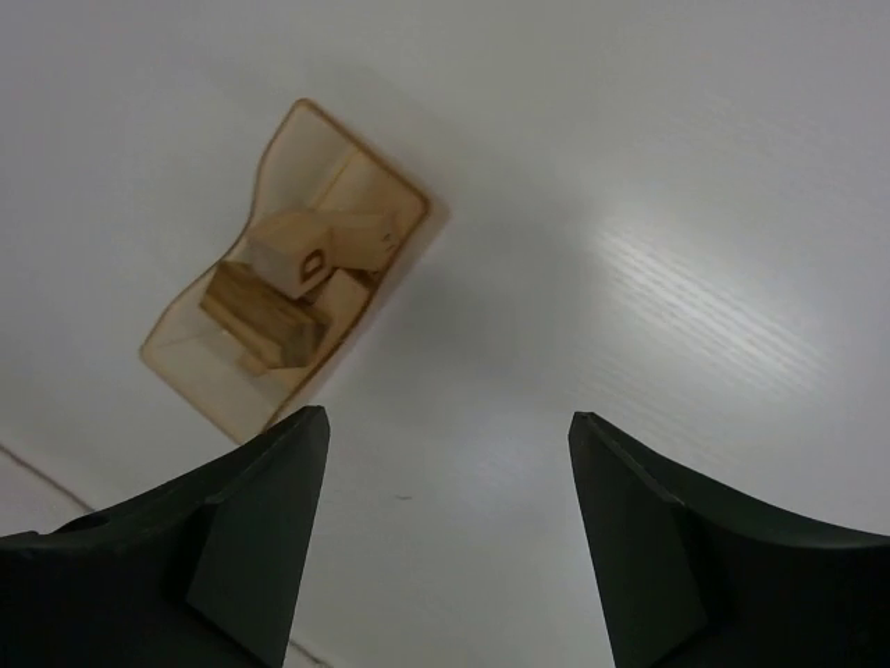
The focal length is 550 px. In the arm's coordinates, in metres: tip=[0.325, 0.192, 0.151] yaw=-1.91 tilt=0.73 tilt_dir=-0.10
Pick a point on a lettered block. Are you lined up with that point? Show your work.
Lettered block: pixel (288, 244)
Spot straight below the gripper: (507, 336)
Error right in the image ≈ -0.101 m
Error up in the image ≈ 0.050 m
Image right, in the arm's axes = (cos(yaw), sin(yaw)) = (cos(-1.91), sin(-1.91)) = (-0.333, -0.943)
Image up, in the arm's axes = (-sin(yaw), cos(yaw)) = (0.943, -0.333)
Move = error right * image right + error up * image up = -0.101 * (-0.333, -0.943) + 0.050 * (0.943, -0.333) = (0.081, 0.079) m
New position = tip + move = (0.325, 0.192) + (0.081, 0.079) = (0.406, 0.271) m
Distance to move = sqrt(0.081^2 + 0.079^2) = 0.113 m
Lined up (within 0.02 m)? 0.113 >= 0.02, so no
